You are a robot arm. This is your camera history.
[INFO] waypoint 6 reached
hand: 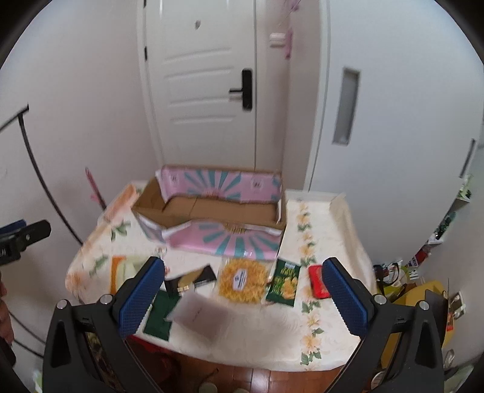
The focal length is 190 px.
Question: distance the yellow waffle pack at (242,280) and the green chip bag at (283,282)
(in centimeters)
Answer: 7.5 cm.

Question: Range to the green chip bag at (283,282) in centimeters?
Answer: 31.2 cm.

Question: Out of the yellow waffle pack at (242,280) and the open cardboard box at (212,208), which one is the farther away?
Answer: The open cardboard box.

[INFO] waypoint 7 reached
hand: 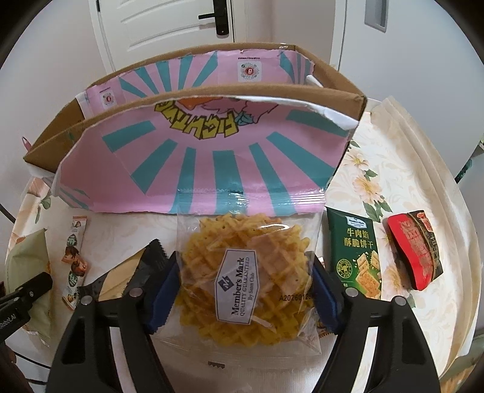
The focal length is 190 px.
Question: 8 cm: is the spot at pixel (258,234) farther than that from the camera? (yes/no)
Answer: Yes.

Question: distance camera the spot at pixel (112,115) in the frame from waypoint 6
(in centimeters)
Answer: 81.8 cm.

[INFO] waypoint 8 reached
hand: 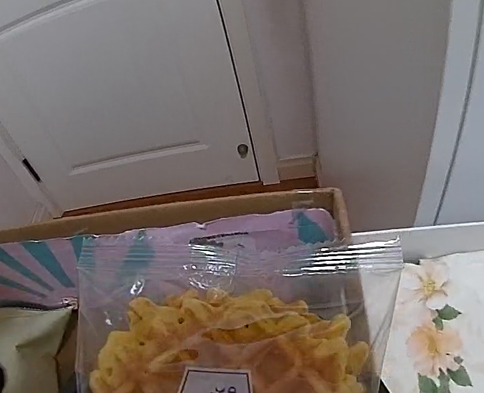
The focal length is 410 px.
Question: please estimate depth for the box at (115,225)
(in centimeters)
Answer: 20.6 cm.

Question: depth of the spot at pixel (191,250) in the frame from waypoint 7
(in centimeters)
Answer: 10.5 cm.

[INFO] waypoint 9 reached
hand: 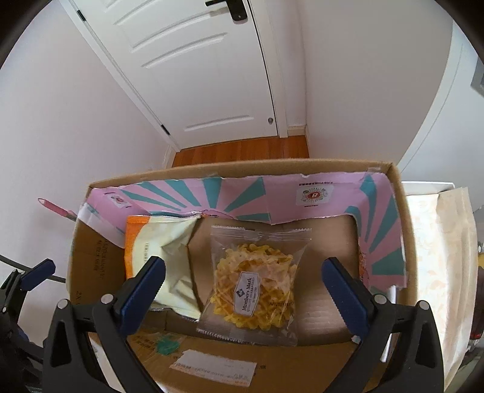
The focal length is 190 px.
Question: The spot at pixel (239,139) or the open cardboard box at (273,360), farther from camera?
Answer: The spot at pixel (239,139).

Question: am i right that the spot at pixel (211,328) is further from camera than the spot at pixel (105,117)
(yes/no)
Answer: No.

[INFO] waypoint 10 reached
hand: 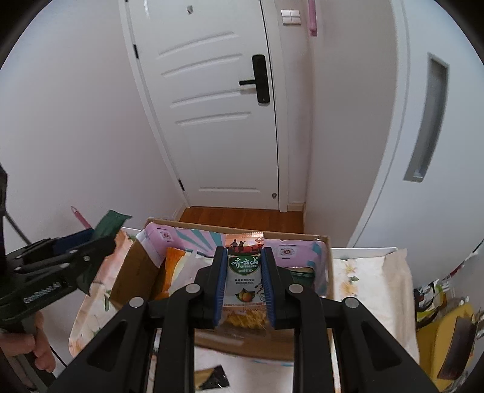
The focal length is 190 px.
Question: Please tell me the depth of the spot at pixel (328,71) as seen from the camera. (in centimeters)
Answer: 38.4 cm.

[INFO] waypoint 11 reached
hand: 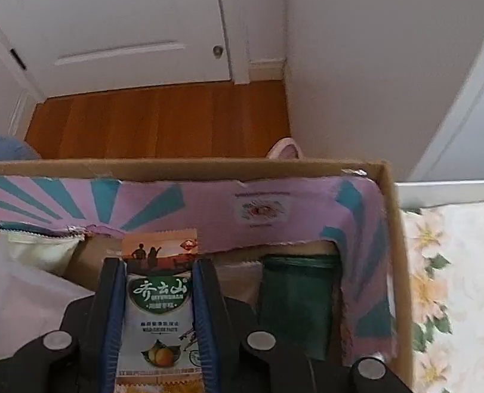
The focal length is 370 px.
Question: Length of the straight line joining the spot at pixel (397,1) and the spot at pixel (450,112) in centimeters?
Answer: 11.7 cm.

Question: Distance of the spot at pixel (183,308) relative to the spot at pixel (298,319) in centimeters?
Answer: 12.2 cm.

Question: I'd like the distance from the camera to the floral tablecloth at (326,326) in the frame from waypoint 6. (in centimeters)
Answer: 24.8 cm.

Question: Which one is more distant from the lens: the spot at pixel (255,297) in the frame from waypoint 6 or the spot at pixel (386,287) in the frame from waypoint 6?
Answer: The spot at pixel (386,287) in the frame from waypoint 6.

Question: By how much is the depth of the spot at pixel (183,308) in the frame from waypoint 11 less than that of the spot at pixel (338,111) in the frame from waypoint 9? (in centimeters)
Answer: 28.4 cm.

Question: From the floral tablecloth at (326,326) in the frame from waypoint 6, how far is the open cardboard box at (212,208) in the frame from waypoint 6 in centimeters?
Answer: 38.1 cm.

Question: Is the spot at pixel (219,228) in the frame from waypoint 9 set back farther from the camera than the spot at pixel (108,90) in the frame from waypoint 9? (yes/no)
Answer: No.

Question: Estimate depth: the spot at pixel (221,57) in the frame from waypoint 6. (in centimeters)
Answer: 86.1 cm.

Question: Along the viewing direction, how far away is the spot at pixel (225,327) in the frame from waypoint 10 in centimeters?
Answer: 25.0 cm.

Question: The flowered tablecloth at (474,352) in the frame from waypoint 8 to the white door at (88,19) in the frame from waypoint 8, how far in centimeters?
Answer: 104.2 cm.

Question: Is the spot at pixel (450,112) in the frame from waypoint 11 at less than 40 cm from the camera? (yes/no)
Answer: Yes.

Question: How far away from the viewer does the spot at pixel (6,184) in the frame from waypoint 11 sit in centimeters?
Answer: 18.0 cm.

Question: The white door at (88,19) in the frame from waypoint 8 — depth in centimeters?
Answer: 92.1 cm.

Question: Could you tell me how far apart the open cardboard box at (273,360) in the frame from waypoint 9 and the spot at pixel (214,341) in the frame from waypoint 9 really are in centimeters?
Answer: 6.6 cm.

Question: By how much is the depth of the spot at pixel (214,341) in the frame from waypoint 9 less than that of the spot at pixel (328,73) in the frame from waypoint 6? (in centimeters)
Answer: 14.1 cm.

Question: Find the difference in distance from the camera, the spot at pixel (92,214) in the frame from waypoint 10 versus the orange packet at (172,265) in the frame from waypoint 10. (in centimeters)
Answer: 40.7 cm.

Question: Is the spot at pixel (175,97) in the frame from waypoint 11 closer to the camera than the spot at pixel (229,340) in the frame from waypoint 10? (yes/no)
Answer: No.

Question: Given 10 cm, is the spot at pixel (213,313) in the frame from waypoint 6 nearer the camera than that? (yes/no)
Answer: No.

